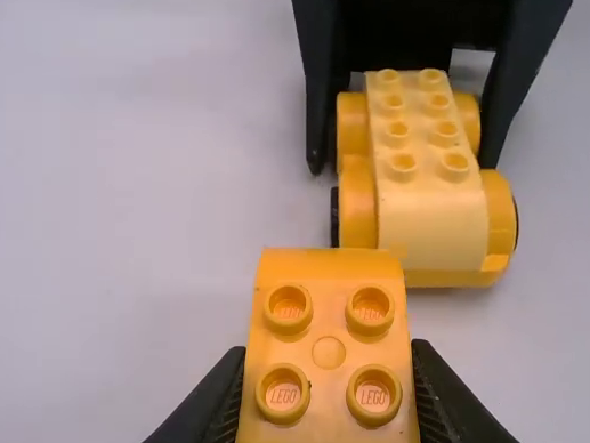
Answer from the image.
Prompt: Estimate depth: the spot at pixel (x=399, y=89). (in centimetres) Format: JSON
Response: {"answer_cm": 16.3}

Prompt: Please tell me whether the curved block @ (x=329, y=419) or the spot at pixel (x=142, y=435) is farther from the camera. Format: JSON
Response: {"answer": "spot at pixel (x=142, y=435)"}

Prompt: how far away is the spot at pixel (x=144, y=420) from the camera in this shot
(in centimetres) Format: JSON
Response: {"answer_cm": 13.2}

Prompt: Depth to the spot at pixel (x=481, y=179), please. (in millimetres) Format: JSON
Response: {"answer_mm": 130}

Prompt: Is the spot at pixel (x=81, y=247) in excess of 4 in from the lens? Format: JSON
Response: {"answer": true}

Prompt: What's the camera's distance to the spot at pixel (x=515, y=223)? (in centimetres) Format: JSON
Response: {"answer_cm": 12.9}

